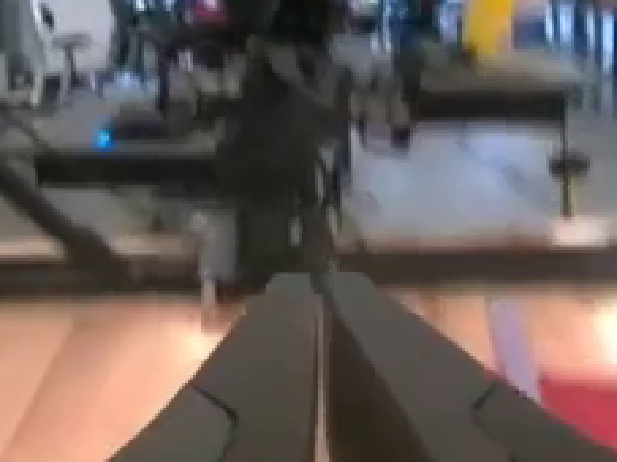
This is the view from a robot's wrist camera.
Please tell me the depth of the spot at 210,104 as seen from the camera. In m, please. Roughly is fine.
0.62 metres
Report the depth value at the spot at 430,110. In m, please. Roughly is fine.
1.08 metres
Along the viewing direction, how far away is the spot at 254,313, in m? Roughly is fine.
0.09 metres
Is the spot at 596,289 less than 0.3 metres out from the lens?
No
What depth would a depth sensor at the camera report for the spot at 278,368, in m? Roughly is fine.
0.08 metres
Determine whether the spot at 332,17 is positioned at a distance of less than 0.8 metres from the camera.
Yes
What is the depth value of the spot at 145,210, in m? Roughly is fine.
1.05 metres
